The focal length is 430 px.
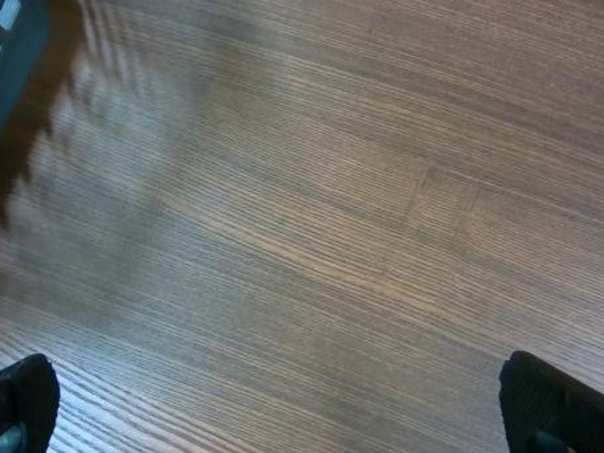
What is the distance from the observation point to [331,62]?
308 mm

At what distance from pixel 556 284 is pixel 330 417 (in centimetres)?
17.6

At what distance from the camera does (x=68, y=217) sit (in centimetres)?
29.8

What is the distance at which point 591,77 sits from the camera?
307 millimetres

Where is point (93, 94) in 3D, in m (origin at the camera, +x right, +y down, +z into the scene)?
(-0.153, -0.097, 0.306)

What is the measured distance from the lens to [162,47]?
309 mm

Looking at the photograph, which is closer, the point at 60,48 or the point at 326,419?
the point at 326,419

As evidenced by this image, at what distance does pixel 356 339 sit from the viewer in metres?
0.291

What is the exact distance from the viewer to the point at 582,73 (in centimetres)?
30.7

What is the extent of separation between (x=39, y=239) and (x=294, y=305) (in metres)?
0.188

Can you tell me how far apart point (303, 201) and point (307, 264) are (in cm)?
4.3

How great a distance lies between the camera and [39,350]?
0.291 m

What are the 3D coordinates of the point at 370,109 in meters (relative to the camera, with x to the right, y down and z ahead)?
(0.048, -0.082, 0.305)

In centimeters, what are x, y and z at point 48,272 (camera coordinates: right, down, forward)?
(-18.0, 3.2, 29.5)

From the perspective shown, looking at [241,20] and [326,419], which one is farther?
[241,20]

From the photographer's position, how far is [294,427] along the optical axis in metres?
0.286

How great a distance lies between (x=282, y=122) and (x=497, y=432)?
0.253 m

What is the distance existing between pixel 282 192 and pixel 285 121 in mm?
51

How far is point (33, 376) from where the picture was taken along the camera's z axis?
3.18 inches

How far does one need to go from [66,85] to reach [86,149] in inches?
2.02
